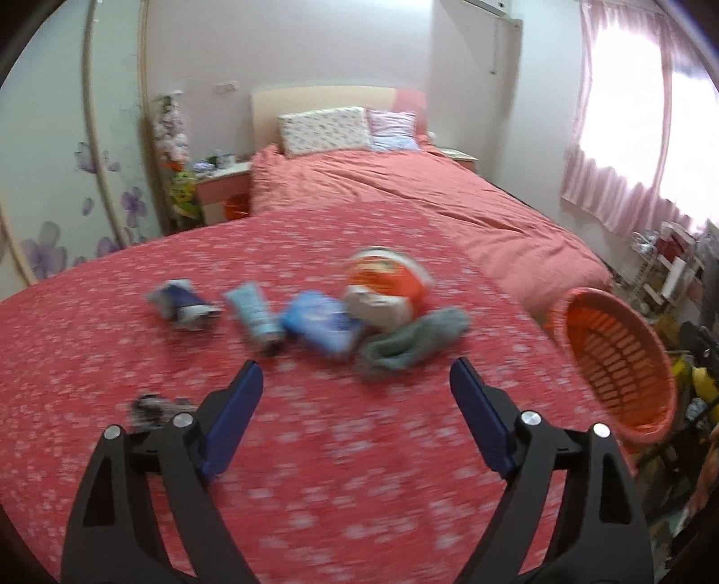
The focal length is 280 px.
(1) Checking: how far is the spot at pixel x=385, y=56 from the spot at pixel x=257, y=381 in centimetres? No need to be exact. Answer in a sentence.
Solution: Between the spot at pixel x=385, y=56 and the spot at pixel x=257, y=381, the distance is 253 centimetres.
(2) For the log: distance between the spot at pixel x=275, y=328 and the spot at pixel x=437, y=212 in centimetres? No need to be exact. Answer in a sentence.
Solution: The 3D distance between the spot at pixel x=275, y=328 and the spot at pixel x=437, y=212 comes to 102 centimetres.
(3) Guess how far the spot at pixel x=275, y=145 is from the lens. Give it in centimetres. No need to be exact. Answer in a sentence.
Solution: The camera sees the spot at pixel x=275, y=145 at a depth of 174 centimetres.
